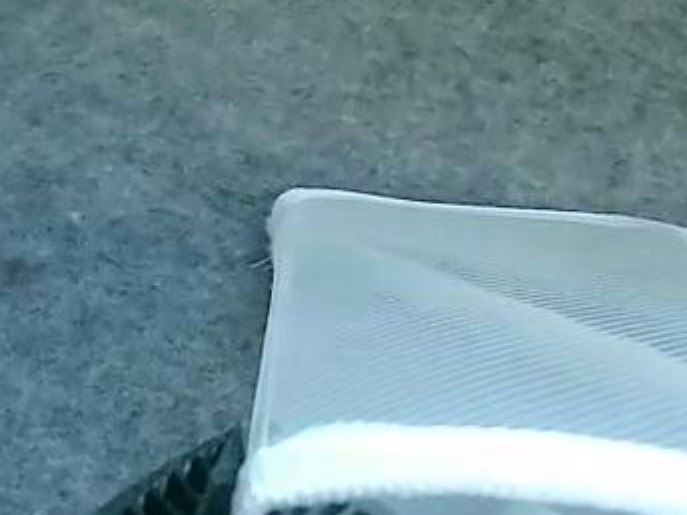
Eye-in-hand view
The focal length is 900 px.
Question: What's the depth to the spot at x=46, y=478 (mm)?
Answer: Approx. 259 mm

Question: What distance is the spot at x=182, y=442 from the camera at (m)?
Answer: Approx. 0.265 m

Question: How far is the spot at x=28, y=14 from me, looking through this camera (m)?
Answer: Approx. 0.334 m

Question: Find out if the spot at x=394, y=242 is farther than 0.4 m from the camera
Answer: Nope

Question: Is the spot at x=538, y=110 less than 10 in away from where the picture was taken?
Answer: Nope

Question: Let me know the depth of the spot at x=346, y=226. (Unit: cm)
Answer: Approx. 29.2 cm

